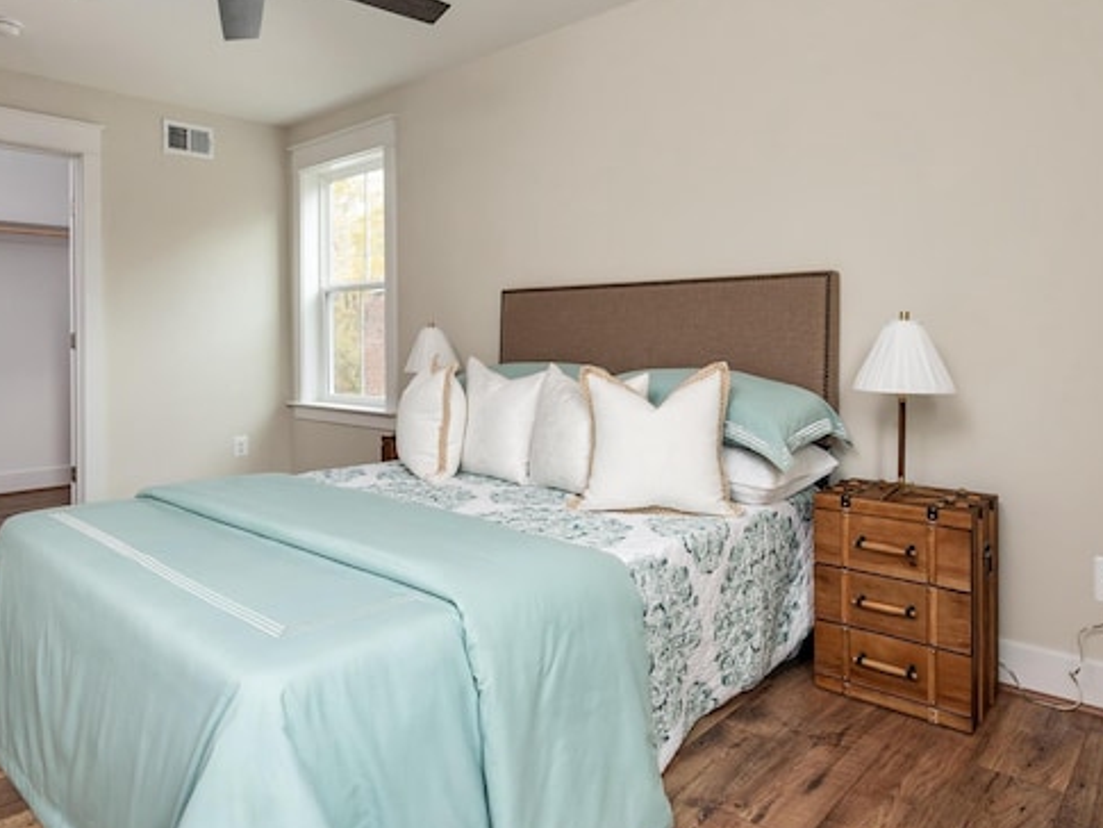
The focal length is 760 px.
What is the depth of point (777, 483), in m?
2.330
